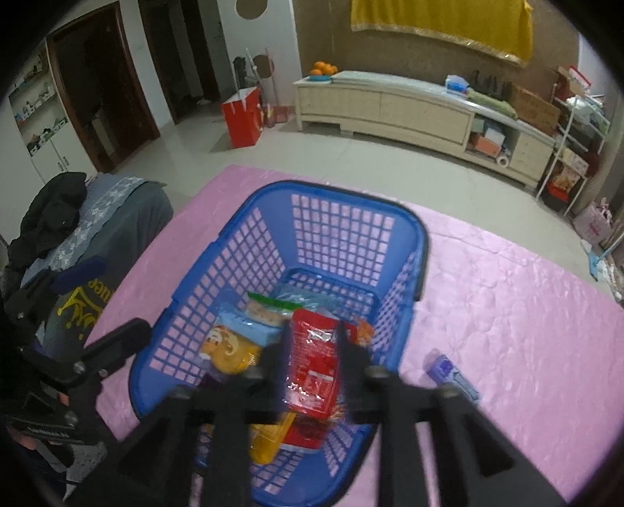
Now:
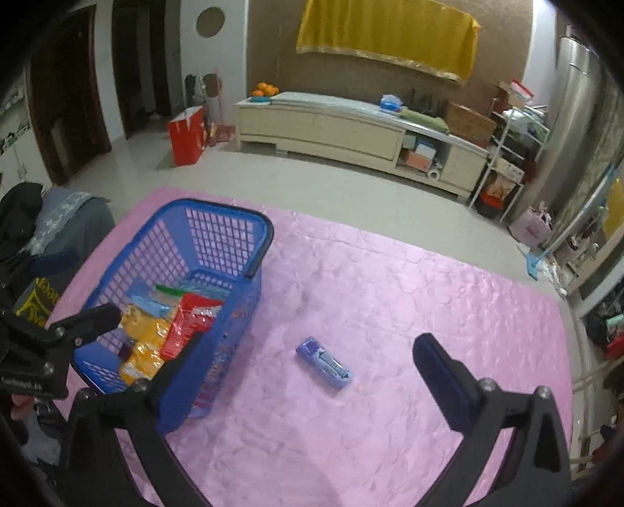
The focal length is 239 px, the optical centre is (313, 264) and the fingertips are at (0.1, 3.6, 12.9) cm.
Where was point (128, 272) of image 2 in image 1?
[213, 280]
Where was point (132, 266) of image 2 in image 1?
[219, 272]
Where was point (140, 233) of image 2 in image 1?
[229, 227]
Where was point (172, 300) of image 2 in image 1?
[273, 314]
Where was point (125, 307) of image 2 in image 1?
[212, 331]
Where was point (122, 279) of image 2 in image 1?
[205, 291]
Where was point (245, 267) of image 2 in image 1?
[401, 283]
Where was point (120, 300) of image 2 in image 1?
[202, 319]
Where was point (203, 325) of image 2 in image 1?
[324, 354]
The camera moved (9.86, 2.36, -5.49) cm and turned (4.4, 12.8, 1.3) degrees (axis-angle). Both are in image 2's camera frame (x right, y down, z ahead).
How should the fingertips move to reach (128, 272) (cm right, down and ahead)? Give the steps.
In image 1: (213, 280)
Lens distortion: large, but it mostly cancels out here
Without the rotation = (213, 280) rotated by (-4.4, -12.8, -1.3) degrees = (142, 305)
Parallax in y = 305 − 272 = 33 px
Pixels from centre = 305 − 264 = 41 px
Depth = (focal length × move down − pixels from centre × move ahead) ÷ parallax = (239 × 2.36 − 41 × (-5.49)) ÷ 33 = (564.04 − (-225.09)) ÷ 33 = 789.13 ÷ 33 = 23.9 cm
Right of the camera ≈ -23.7 cm
Down from the camera ≈ 1.0 cm
From the fingertips = (right, down, depth) − fingertips = (-23.7, 1.0, 23.9) − (0.1, 3.6, 12.9) = (-23.8, -2.6, 11.0) cm
If I closed now, would that point be between the fingertips? no
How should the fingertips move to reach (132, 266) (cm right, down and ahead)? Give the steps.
In image 1: (219, 272)
Lens distortion: large, but it mostly cancels out here
Without the rotation = (219, 272) rotated by (-4.4, -12.8, -1.3) degrees = (150, 296)
Parallax in y = 296 − 266 = 30 px
Pixels from centre = 296 − 264 = 32 px
Depth = (focal length × move down − pixels from centre × move ahead) ÷ parallax = (239 × 2.36 − 32 × (-5.49)) ÷ 30 = (564.04 − (-175.68)) ÷ 30 = 739.72 ÷ 30 = 24.7 cm
Right of the camera ≈ -23.7 cm
Down from the camera ≈ 0.3 cm
From the fingertips = (right, down, depth) − fingertips = (-23.7, 0.3, 24.7) − (0.1, 3.6, 12.9) = (-23.8, -3.3, 11.8) cm
If I closed now, would that point be between the fingertips? no
